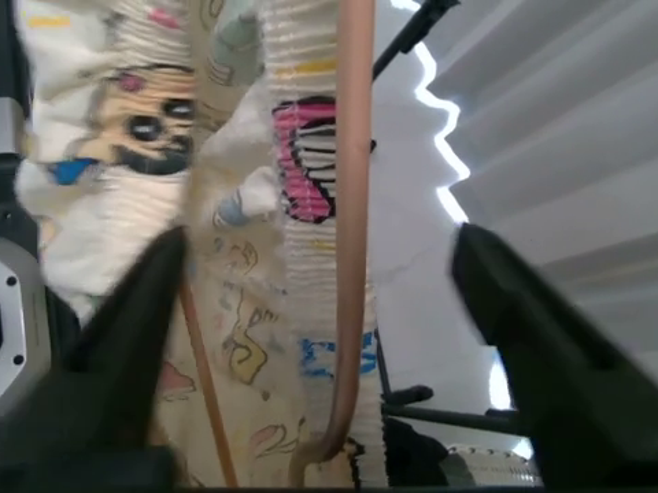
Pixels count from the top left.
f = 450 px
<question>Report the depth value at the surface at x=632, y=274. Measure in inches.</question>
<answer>Roughly 43.9 in from the viewpoint.</answer>
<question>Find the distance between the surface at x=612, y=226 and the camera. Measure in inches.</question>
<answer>44.8 in, roughly.</answer>
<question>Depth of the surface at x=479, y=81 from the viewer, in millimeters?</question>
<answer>Maybe 1449 mm.</answer>
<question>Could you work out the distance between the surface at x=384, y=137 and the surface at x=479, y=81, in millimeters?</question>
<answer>Roughly 359 mm in a straight line.</answer>
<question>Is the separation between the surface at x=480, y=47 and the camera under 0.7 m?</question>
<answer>no</answer>
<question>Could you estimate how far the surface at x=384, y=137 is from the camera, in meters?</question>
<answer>1.388 m.</answer>
